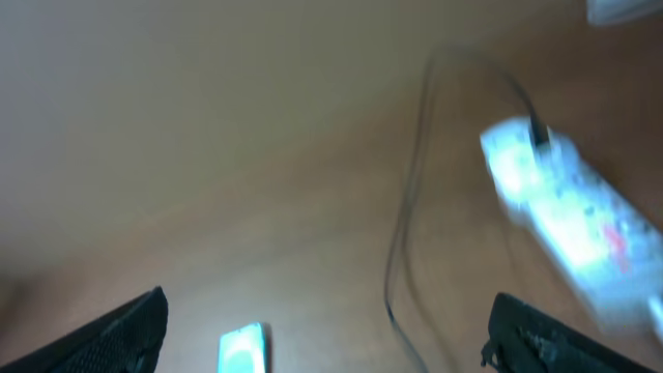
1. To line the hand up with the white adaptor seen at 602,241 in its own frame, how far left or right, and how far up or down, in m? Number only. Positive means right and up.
(0.217, -0.079)
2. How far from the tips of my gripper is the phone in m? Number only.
0.356
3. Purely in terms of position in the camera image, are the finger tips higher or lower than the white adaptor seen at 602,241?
lower
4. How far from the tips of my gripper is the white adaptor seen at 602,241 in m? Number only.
0.276
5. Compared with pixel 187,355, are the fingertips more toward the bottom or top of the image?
top
